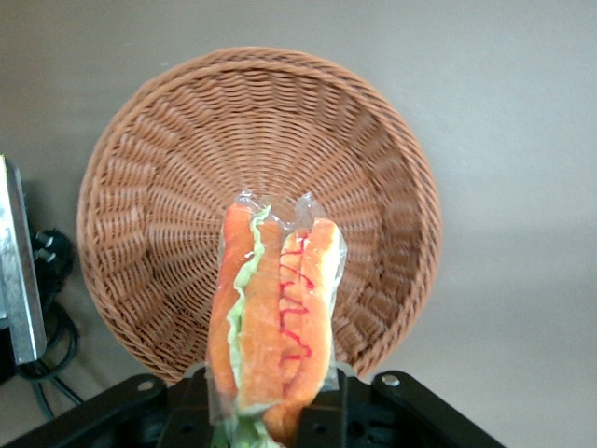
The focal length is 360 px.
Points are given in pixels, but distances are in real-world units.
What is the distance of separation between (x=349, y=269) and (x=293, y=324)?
0.236 meters

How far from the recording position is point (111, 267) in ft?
0.988

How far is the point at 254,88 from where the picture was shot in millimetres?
295

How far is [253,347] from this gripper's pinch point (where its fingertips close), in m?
0.066

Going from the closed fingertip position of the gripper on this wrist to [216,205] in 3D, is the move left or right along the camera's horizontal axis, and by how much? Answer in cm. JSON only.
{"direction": "left", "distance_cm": 6.3}

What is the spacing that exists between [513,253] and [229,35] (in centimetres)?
34.1

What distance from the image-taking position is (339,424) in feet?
0.286

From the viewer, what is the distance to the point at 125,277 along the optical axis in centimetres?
31.0

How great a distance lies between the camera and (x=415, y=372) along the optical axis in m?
0.370

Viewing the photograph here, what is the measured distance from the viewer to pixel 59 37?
1.038 ft

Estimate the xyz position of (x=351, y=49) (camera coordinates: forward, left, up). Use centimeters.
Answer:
(32.8, -4.6, 16.3)

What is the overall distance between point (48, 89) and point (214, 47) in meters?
0.153

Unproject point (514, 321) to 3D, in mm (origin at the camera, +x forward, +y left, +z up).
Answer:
(368, -218, -95)

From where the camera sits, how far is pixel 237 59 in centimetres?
27.2

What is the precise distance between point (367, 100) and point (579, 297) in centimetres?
30.2

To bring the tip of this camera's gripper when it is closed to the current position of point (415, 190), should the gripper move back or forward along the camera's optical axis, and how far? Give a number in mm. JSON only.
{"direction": "forward", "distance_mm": 125}

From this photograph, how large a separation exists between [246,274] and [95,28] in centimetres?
32.0

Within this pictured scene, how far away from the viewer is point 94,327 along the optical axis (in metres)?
0.350

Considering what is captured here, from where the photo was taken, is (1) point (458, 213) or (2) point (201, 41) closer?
(2) point (201, 41)

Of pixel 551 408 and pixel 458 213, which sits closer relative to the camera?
pixel 458 213

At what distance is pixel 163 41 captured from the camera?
320 millimetres

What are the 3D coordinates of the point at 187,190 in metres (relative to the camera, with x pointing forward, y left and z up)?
(0.323, 0.102, 0.034)

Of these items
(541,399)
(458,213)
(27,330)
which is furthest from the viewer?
(541,399)

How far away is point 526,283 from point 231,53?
0.349 m

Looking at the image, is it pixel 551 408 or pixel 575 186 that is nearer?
pixel 575 186

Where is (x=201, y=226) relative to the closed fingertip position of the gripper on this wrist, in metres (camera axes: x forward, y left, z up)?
(0.163, 0.078, 0.055)

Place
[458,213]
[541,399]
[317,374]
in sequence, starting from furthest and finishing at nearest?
1. [541,399]
2. [458,213]
3. [317,374]
